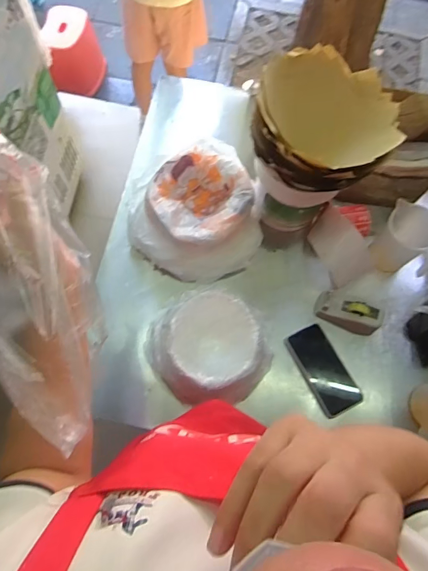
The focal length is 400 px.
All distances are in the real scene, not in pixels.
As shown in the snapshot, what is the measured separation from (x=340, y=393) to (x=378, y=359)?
0.374 feet

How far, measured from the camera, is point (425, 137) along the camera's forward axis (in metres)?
0.741

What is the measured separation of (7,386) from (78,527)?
116mm

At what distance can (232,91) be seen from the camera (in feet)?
3.366

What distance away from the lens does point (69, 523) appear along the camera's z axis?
0.869 ft

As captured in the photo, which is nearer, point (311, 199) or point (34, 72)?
point (311, 199)

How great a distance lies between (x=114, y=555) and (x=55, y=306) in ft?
0.589

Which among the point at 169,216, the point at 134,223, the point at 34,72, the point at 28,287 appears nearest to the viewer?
the point at 28,287

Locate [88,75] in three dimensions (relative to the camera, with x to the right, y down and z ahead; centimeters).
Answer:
(-72.1, -121.3, 232.9)

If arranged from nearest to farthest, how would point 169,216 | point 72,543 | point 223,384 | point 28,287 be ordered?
point 72,543 → point 28,287 → point 223,384 → point 169,216

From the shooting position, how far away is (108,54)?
8.054 ft

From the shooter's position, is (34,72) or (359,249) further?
(34,72)

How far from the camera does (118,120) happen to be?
2006 mm

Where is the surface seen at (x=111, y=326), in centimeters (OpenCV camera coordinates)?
(-24.6, 9.8, 97.3)

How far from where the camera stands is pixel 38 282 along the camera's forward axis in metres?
0.324

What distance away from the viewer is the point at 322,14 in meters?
1.891

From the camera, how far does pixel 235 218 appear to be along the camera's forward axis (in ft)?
2.451

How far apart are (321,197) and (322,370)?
13.06 inches

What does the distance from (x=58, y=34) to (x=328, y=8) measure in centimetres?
137.7

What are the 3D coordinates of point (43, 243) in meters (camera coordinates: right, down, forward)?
(-0.141, -0.035, 0.335)

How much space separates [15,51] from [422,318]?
1256 mm

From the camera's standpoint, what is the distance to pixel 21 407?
1.028 ft

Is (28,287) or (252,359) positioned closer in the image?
(28,287)
